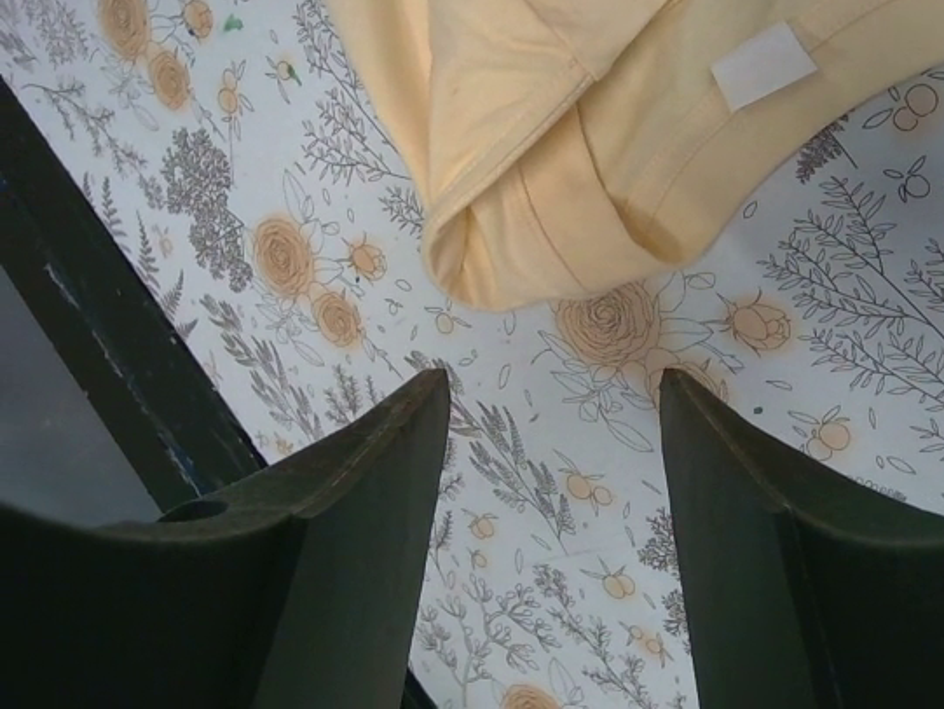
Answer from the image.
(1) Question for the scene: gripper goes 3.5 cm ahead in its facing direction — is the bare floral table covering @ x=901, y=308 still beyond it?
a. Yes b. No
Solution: a.
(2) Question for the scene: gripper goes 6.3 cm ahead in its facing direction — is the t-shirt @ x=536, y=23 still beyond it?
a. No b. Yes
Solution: b.
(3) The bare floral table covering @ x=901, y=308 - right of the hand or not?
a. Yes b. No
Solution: a.
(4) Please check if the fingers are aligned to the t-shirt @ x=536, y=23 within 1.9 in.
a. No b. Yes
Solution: b.
